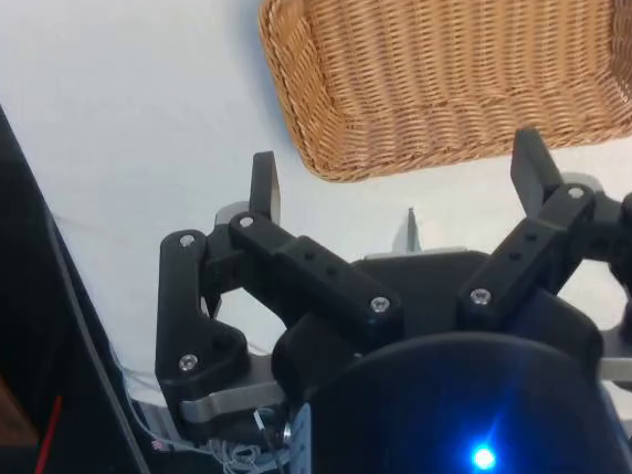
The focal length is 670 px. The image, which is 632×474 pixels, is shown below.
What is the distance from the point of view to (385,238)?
72.6 cm

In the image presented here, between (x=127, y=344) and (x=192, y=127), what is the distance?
1.207 feet

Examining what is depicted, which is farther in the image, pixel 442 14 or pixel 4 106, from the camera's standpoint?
pixel 4 106

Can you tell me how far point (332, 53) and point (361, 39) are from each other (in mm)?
27

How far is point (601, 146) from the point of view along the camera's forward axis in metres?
0.639

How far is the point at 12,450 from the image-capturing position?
1108mm

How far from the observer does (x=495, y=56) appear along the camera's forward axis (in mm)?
566

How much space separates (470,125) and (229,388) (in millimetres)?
489

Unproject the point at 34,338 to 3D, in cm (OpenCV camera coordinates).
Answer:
(-51.3, 18.6, 123.0)

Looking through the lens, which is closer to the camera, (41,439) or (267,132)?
(267,132)

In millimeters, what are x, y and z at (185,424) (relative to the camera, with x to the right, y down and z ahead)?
(-29, 41, 148)

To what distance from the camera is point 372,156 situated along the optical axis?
1.971 feet

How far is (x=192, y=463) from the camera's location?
1.075 m

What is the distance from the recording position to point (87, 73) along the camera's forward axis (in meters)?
0.591

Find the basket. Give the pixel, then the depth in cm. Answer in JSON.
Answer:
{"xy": [453, 71], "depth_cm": 57.5}

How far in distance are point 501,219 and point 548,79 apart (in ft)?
0.557

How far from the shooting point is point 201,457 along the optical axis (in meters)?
1.079
